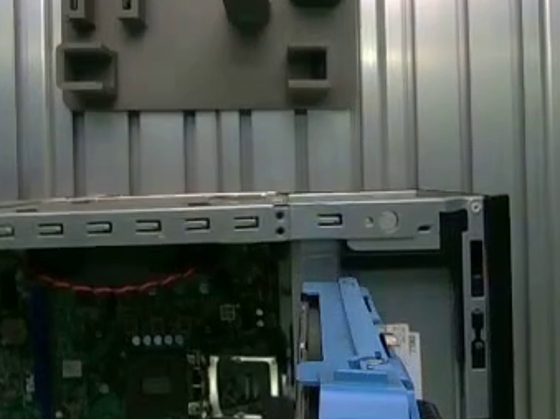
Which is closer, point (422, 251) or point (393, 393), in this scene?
point (393, 393)

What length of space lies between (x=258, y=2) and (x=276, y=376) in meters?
0.25

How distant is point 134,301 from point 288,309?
10.5 centimetres

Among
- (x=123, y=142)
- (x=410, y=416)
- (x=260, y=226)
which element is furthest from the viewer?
(x=123, y=142)

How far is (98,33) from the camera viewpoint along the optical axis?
45.4 cm

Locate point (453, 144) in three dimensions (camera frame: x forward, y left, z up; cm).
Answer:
(46.4, -12.5, 4.7)

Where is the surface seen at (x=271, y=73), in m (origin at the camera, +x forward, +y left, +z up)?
(0.458, 0.005, 0.096)

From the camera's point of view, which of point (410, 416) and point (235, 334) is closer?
point (410, 416)

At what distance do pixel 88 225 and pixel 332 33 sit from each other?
241 millimetres

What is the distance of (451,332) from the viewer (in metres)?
0.31

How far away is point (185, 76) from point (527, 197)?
26.0 cm

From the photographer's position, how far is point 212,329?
45.4cm

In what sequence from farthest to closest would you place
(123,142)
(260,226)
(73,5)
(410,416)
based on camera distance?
1. (123,142)
2. (73,5)
3. (260,226)
4. (410,416)

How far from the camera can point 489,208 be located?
0.972ft

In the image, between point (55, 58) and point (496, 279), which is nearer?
point (496, 279)

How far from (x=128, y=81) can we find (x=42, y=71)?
0.208ft

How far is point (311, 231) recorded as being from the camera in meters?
0.30

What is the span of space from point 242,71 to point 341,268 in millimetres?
200

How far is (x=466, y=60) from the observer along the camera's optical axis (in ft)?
1.51

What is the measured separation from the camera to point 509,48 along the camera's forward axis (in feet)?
1.51

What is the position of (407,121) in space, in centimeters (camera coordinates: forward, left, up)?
(46.4, -9.2, 6.4)

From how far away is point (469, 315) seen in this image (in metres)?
0.30

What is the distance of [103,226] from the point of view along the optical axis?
0.974ft
